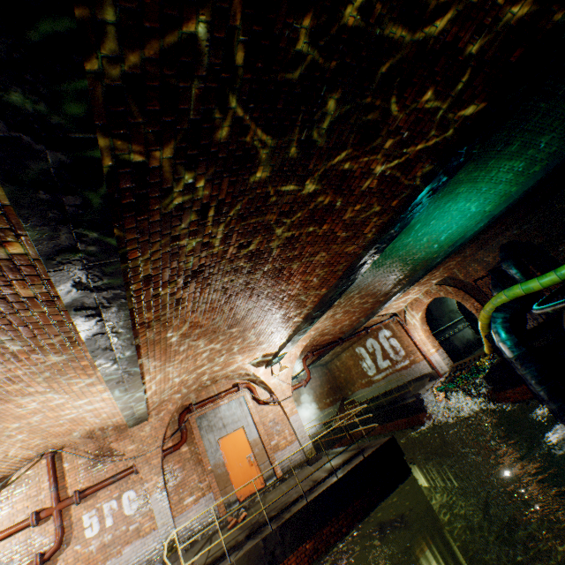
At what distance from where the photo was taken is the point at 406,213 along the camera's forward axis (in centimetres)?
503

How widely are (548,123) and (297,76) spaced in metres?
6.32

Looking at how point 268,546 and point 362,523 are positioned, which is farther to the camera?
point 362,523

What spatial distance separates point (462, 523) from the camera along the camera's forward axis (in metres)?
12.6

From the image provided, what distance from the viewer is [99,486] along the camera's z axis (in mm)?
8672

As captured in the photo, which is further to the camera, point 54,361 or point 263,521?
point 263,521

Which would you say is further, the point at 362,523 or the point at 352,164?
the point at 362,523

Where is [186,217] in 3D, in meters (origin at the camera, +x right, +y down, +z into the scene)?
(-1.06, -0.72, 3.12)

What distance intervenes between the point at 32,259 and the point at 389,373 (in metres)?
20.2

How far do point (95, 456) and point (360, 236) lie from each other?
420 inches

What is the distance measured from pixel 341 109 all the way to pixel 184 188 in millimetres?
1897

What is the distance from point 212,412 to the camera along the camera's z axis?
1092cm

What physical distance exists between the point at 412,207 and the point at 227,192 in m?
3.38

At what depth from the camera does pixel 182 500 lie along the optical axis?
30.4 ft

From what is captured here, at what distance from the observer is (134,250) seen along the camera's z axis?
2975 millimetres

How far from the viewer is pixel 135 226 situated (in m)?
2.73

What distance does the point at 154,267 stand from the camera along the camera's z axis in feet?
11.3

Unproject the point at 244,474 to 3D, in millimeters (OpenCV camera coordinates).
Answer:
(-1383, 6914, 10172)

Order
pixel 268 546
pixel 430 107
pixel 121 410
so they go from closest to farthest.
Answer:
pixel 430 107 < pixel 121 410 < pixel 268 546

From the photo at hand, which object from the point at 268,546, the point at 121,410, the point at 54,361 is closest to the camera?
the point at 54,361

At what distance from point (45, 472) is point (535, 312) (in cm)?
1271

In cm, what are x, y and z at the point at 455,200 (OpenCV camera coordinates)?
(430, -203, 704)

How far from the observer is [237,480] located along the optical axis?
1001 centimetres
